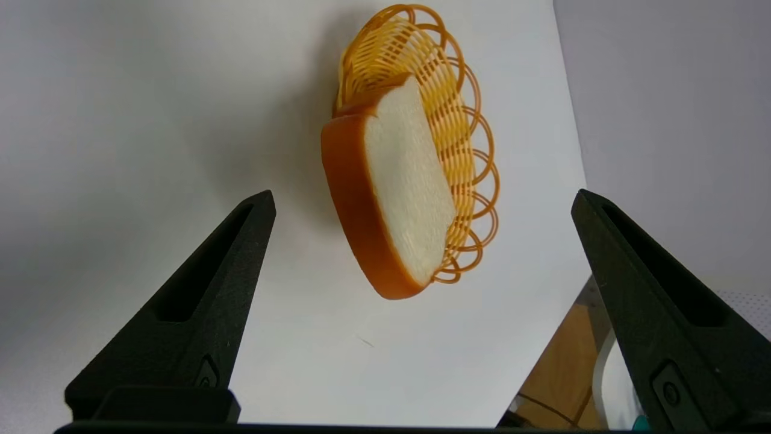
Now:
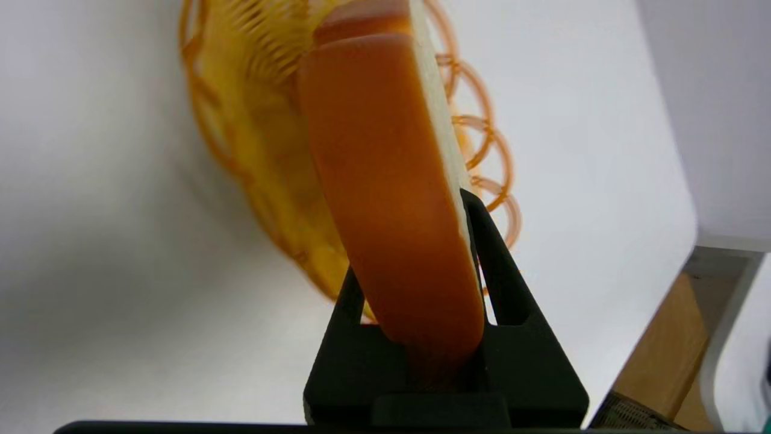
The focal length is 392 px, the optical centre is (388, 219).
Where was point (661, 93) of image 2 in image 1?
[585, 152]
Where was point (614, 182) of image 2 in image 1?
[551, 211]
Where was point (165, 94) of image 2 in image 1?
[296, 92]
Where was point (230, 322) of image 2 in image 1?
[310, 257]
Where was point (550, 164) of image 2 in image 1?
[512, 189]
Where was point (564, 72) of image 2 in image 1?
[525, 125]
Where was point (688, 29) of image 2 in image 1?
[606, 110]
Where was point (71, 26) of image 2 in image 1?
[251, 38]
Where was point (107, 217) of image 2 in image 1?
[251, 167]
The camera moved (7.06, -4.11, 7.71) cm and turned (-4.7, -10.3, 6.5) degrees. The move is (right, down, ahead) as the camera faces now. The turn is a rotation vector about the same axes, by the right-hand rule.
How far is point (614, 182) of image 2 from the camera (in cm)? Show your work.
Same point in image 1: (551, 211)
Lens distortion: small
With the camera's turn undone = (551, 211) rotated by (4.7, 10.3, -6.5) degrees = (639, 152)
Shift in y = 152 - 182 = -30 px
Pixels from centre = 152 - 219 = -67 px
Depth = (focal length · move down - pixels from centre · move ahead) / shift = (392 · (-4.11) - (-67) · 7.71) / (-30) = (-1611.12 - (-516.57)) / (-30) = -1094.55 / (-30) = 36.5 cm
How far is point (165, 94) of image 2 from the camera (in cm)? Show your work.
Same point in image 1: (296, 92)
Lens distortion: small
With the camera's turn undone = (296, 92) rotated by (4.7, 10.3, -6.5) degrees = (351, 67)
Shift in x = 351 - 165 = 186 px
Pixels from centre = 351 - 388 = -37 px
Depth = (focal length · move right - pixels from centre · move ahead) / shift = (392 · 7.06 - (-37) · 7.71) / 186 = (2767.52 - (-285.27)) / 186 = 3052.79 / 186 = 16.4 cm
